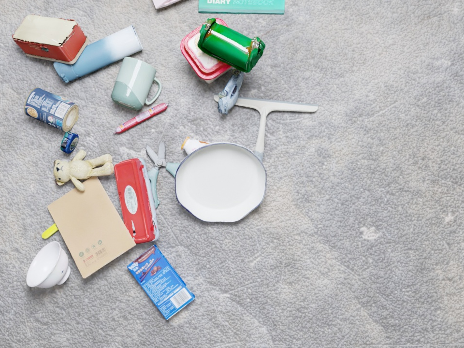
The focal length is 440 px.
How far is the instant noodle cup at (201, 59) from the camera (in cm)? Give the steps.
Edge pixels: (188, 33), (218, 77)
Real span ≈ 12.2 cm
Apparent span = √((218 - 188)² + (77 - 33)²) = 53 px
Distance = focal length × real span / apparent span = 440 × 12.2 / 53 = 101.3 cm
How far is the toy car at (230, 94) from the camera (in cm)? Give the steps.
Edge pixels: (241, 71), (219, 112)
Real span ≈ 10.9 cm
Apparent span = √((241 - 219)² + (112 - 71)²) = 47 px
Distance = focal length × real span / apparent span = 440 × 10.9 / 47 = 102.0 cm
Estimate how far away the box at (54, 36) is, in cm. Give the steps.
Edge pixels: (15, 31), (86, 44)
Real span ≈ 17.3 cm
Apparent span = √((86 - 15)² + (44 - 31)²) = 72 px
Distance = focal length × real span / apparent span = 440 × 17.3 / 72 = 105.7 cm
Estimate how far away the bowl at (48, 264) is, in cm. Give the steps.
Edge pixels: (49, 242), (49, 288)
Real span ≈ 10.7 cm
Apparent span = 288 - 242 = 46 px
Distance = focal length × real span / apparent span = 440 × 10.7 / 46 = 102.3 cm
